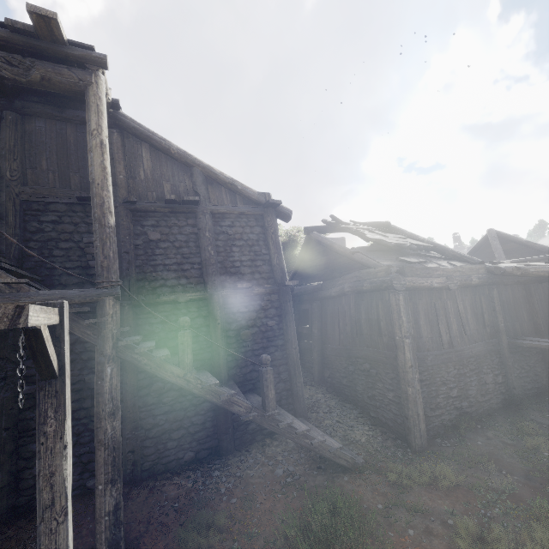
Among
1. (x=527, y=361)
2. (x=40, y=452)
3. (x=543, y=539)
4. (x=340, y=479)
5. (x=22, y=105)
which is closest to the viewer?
(x=40, y=452)

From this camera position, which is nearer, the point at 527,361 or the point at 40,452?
the point at 40,452

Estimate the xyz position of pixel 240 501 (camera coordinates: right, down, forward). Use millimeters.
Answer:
(-793, 5308, 6422)

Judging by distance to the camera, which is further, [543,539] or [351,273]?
[351,273]

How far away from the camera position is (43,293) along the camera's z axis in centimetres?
527

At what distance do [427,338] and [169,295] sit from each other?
8.40 metres

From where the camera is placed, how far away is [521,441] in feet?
26.2

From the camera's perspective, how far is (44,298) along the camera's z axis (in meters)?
5.24

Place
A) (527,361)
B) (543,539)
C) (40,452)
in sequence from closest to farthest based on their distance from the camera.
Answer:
(40,452)
(543,539)
(527,361)

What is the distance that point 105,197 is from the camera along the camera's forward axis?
6008 millimetres

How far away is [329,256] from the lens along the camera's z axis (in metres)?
12.5

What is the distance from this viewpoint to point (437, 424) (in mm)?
8562

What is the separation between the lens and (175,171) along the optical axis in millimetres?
9031

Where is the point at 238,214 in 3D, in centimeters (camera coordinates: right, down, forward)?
(-125, -212, 960)

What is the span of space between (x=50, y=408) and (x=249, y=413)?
4132 millimetres

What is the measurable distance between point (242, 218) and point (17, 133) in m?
6.46

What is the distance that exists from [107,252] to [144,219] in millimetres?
2881

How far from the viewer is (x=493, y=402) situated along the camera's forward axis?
9.67 metres

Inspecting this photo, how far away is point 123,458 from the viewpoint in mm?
7109

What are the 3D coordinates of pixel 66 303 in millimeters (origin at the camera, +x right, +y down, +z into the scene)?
(-2700, 373, 3562)

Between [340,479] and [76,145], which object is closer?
[340,479]

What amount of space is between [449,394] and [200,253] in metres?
9.32

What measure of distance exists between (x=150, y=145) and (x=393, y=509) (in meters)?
11.7
